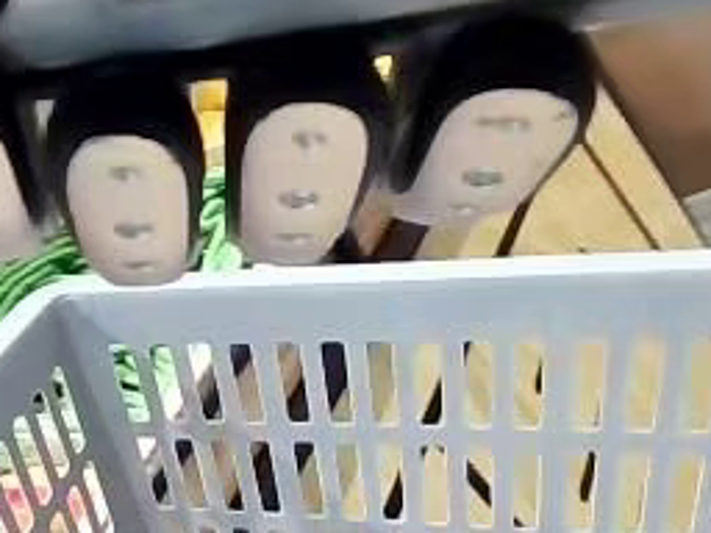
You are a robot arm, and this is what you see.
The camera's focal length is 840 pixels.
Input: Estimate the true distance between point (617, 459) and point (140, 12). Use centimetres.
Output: approx. 24.3 cm
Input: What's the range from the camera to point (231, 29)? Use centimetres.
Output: approx. 7.3 cm
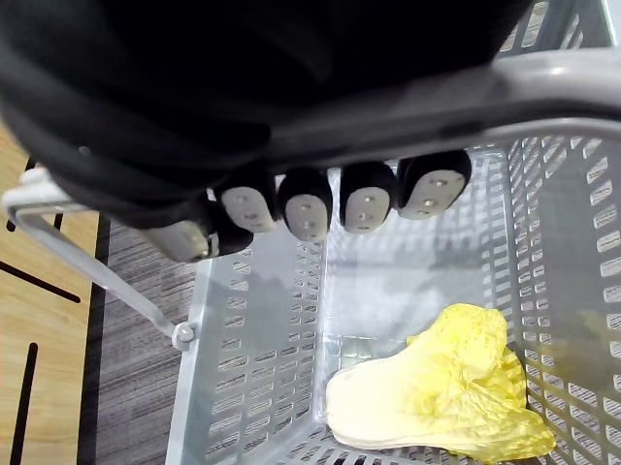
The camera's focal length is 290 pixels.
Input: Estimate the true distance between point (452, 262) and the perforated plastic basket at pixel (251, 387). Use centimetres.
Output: approx. 23.0 cm
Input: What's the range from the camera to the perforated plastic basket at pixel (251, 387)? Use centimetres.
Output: approx. 22.5 cm
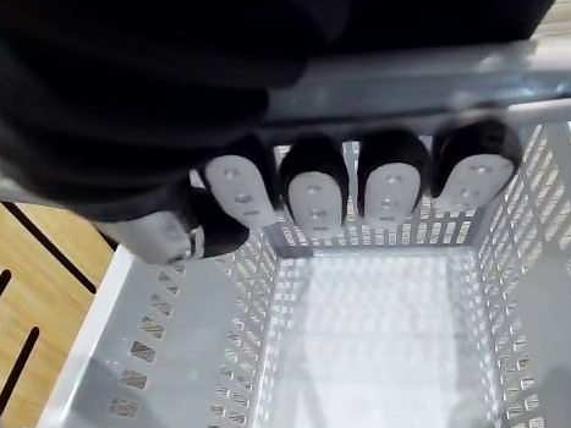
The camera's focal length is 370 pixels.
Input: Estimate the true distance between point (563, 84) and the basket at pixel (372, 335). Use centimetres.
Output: approx. 30.7 cm
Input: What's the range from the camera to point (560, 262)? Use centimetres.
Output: approx. 18.9 cm
